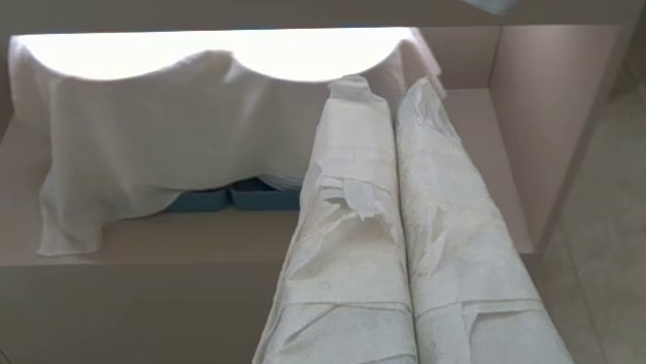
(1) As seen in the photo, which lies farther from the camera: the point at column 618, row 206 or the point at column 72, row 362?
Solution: The point at column 618, row 206.
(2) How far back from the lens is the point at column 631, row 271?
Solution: About 54.2 inches.
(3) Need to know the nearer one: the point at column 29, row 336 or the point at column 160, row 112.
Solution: The point at column 160, row 112.
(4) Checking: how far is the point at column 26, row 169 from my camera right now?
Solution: About 40.9 inches.
